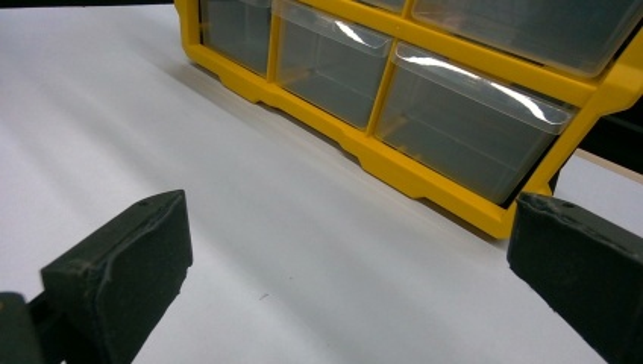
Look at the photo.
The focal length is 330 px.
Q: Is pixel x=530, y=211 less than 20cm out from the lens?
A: yes
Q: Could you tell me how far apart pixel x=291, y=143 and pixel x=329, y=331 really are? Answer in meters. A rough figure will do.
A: 0.17m
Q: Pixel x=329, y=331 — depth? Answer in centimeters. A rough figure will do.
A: 17cm
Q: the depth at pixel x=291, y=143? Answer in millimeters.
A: 300mm
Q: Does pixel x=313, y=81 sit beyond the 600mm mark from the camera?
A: no
